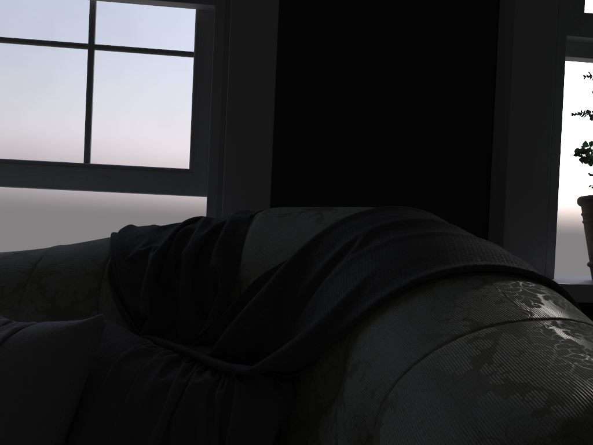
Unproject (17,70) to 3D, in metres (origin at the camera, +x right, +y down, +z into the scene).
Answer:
(-1.06, -0.62, 1.95)

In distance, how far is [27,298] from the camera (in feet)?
4.42

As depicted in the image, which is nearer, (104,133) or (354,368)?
(354,368)

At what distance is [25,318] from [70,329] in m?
0.39

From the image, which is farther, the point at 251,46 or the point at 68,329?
the point at 251,46

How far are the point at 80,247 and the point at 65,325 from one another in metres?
0.49

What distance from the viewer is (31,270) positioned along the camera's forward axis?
1404 millimetres

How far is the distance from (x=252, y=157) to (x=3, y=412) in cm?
122

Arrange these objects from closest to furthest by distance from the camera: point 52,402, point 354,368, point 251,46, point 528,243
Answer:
point 354,368
point 52,402
point 251,46
point 528,243

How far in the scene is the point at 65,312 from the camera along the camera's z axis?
1.32 metres

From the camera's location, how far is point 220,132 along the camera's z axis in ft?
6.45

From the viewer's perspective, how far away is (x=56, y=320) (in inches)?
51.8

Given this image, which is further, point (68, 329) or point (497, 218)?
point (497, 218)

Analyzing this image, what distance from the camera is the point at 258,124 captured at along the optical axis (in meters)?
1.93

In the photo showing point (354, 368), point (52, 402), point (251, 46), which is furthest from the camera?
point (251, 46)

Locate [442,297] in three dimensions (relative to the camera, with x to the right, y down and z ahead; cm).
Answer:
(22, 10, 76)

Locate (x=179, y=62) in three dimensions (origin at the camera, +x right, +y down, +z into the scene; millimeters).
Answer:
(-456, -664, 2008)

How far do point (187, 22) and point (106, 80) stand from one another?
1.28ft

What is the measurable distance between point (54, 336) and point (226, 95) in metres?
1.22

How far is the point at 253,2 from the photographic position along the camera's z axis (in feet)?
6.31

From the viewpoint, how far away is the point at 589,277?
2276 millimetres

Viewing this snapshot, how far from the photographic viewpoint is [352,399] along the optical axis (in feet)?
2.49

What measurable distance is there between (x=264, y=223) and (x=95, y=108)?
1074 mm
